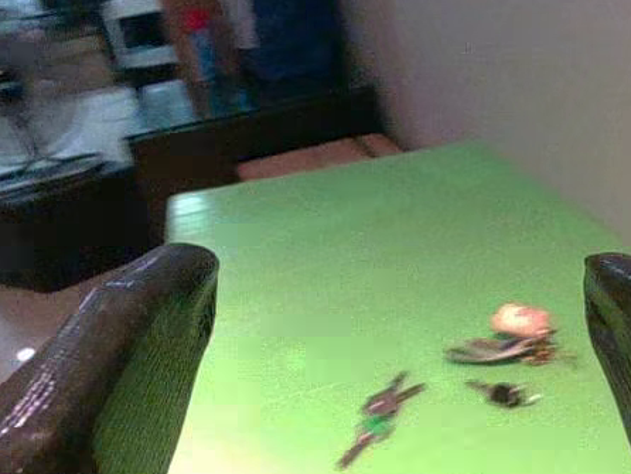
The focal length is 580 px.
[INFO] the keys at (505,334) observed depth: 17.4 in
[INFO] distance from camera to the smaller key at (381,412): 16.0 in
[INFO] foreground pick, pixel (476,428) vs pixel (160,443): pixel (160,443)
[INFO] viewer distance to pixel (518,360): 16.8 in
